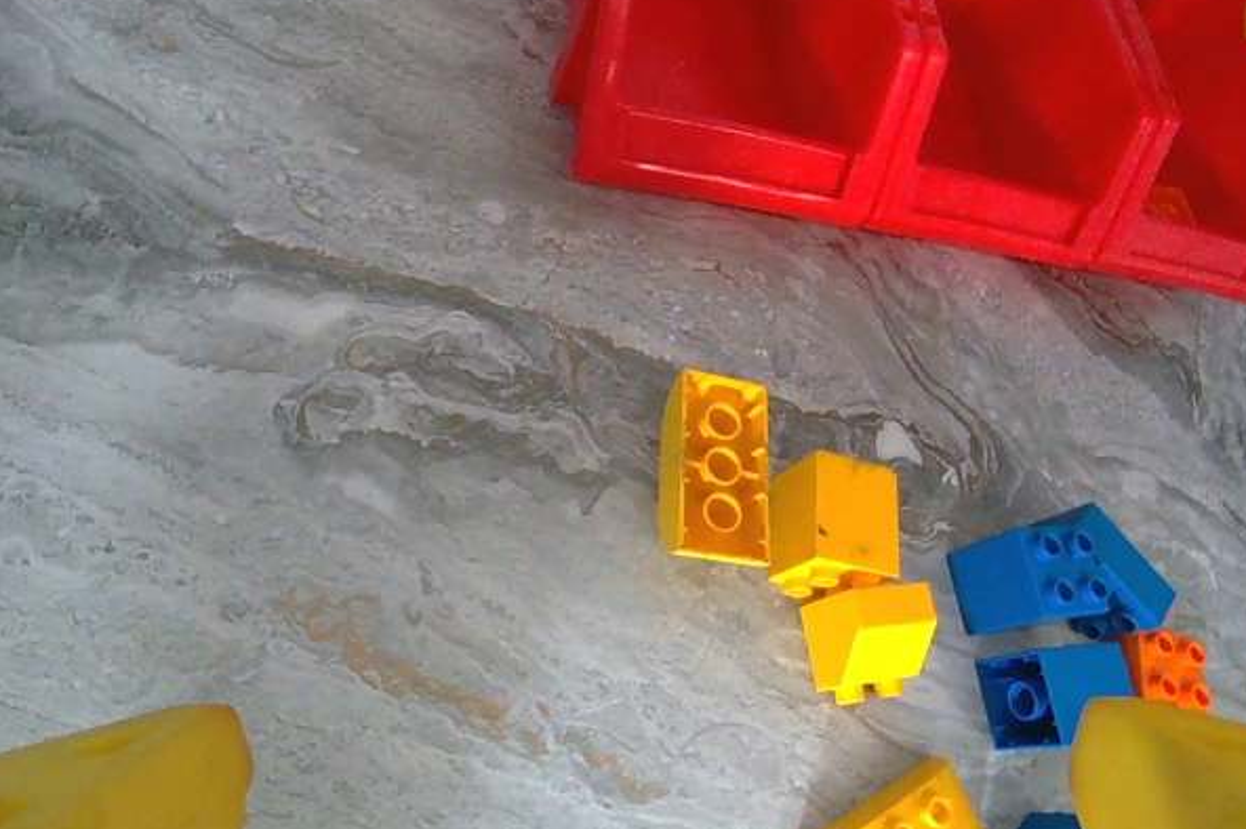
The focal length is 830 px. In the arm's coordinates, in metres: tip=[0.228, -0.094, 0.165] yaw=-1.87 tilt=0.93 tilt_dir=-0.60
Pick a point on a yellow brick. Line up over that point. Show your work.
Yellow brick: at (714, 423)
Where the gripper would land: (446, 786)
Gap right in the image ~ 0.076 m
Gap up in the image ~ 0.114 m
Image right, in the arm's axes = (cos(yaw), sin(yaw)) = (cos(-1.87), sin(-1.87)) = (-0.295, -0.956)
Image up, in the arm's axes = (-sin(yaw), cos(yaw)) = (0.956, -0.295)
Move = gap right * image right + gap up * image up = 0.076 * (-0.295, -0.956) + 0.114 * (0.956, -0.295) = (0.087, -0.106) m
New position = tip + move = (0.228, -0.094) + (0.087, -0.106) = (0.315, -0.200) m
Distance to move = sqrt(0.087**2 + (-0.106)**2) = 0.137 m
Lined up before the move (within 0.02 m)? 0.137 >= 0.02, so no
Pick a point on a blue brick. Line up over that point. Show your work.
Blue brick: at (1038, 691)
Where the gripper would land: (446, 786)
Gap right in the image ~ 0.195 m
Gap up in the image ~ 0.031 m
Image right, in the arm's axes = (cos(yaw), sin(yaw)) = (cos(-1.87), sin(-1.87)) = (-0.295, -0.956)
Image up, in the arm's axes = (-sin(yaw), cos(yaw)) = (0.956, -0.295)
Move = gap right * image right + gap up * image up = 0.195 * (-0.295, -0.956) + 0.031 * (0.956, -0.295) = (-0.028, -0.196) m
New position = tip + move = (0.228, -0.094) + (-0.028, -0.196) = (0.200, -0.290) m
Distance to move = sqrt((-0.028)**2 + (-0.196)**2) = 0.198 m
Lined up before the move (within 0.02 m)? 0.198 >= 0.02, so no
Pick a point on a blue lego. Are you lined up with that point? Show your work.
Blue lego: at (1070, 567)
Where the gripper would land: (446, 786)
Gap right in the image ~ 0.205 m
Gap up in the image ~ 0.073 m
Image right, in the arm's axes = (cos(yaw), sin(yaw)) = (cos(-1.87), sin(-1.87)) = (-0.295, -0.956)
Image up, in the arm's axes = (-sin(yaw), cos(yaw)) = (0.956, -0.295)
Move = gap right * image right + gap up * image up = 0.205 * (-0.295, -0.956) + 0.073 * (0.956, -0.295) = (0.009, -0.218) m
New position = tip + move = (0.228, -0.094) + (0.009, -0.218) = (0.237, -0.312) m
Distance to move = sqrt(0.009**2 + (-0.218)**2) = 0.218 m
Lined up (within 0.02 m)? 0.218 >= 0.02, so no
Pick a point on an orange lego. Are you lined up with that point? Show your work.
Orange lego: at (1164, 659)
Where the gripper would land: (446, 786)
Gap right in the image ~ 0.263 m
Gap up in the image ~ 0.046 m
Image right, in the arm's axes = (cos(yaw), sin(yaw)) = (cos(-1.87), sin(-1.87)) = (-0.295, -0.956)
Image up, in the arm's axes = (-sin(yaw), cos(yaw)) = (0.956, -0.295)
Move = gap right * image right + gap up * image up = 0.263 * (-0.295, -0.956) + 0.046 * (0.956, -0.295) = (-0.034, -0.265) m
New position = tip + move = (0.228, -0.094) + (-0.034, -0.265) = (0.194, -0.359) m
Distance to move = sqrt((-0.034)**2 + (-0.265)**2) = 0.267 m
Lined up (within 0.02 m)? 0.267 >= 0.02, so no
